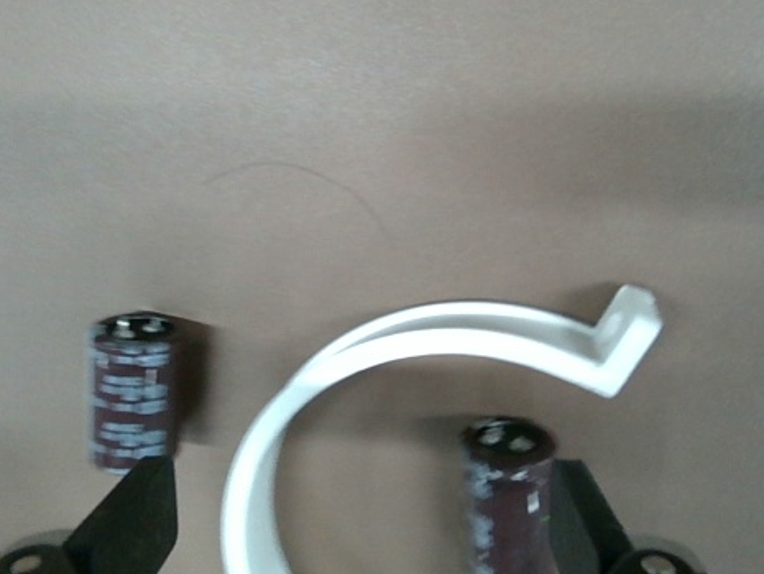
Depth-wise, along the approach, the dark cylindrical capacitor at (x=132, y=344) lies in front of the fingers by 3.5cm.
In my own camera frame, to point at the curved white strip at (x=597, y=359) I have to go up.
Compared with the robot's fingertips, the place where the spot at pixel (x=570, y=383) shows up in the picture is higher.
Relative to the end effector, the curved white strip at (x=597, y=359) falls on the right.
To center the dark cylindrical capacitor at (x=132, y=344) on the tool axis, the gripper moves 7.3cm left and 3.1cm up.
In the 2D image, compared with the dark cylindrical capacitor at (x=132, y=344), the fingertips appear lower.
